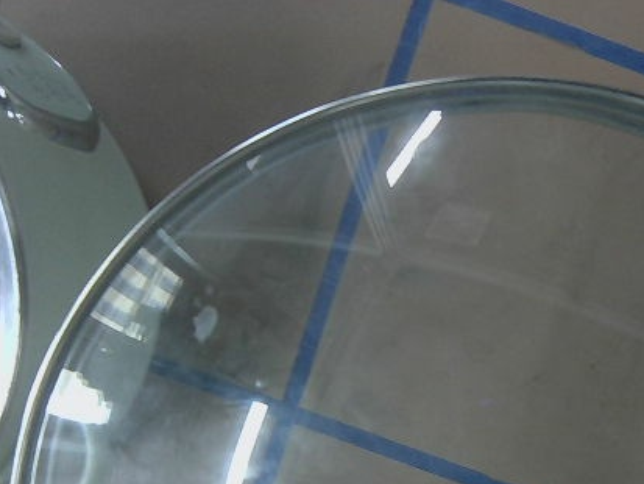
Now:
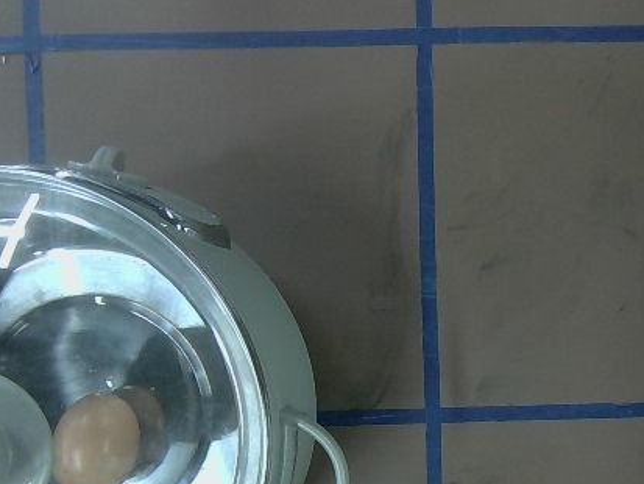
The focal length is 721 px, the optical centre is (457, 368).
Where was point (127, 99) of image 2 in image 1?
out of view
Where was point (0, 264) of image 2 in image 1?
out of view
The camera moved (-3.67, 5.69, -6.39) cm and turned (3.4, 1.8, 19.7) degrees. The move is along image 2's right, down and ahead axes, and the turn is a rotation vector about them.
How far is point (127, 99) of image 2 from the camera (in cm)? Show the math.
In image 1: out of view, so can't triangulate
Estimated depth ≈ 44.6 cm
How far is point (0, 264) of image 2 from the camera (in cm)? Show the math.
In image 1: out of view, so can't triangulate
Estimated depth ≈ 37.3 cm
